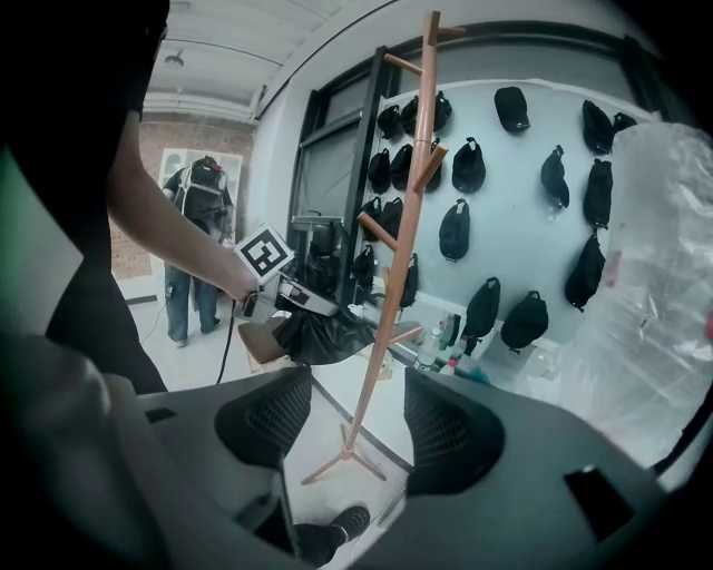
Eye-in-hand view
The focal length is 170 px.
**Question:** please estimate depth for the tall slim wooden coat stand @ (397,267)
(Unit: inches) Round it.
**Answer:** It's about 12 in away.

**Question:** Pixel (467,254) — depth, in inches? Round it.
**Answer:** About 27 in.

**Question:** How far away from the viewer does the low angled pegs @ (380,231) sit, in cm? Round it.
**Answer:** Maybe 29 cm.

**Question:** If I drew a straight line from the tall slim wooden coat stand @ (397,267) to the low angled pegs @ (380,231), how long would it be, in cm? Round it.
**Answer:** The distance is about 7 cm.

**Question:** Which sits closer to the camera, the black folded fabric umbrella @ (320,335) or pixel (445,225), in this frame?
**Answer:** The black folded fabric umbrella @ (320,335) is nearer the lens.

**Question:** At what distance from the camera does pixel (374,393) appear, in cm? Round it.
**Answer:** 83 cm.

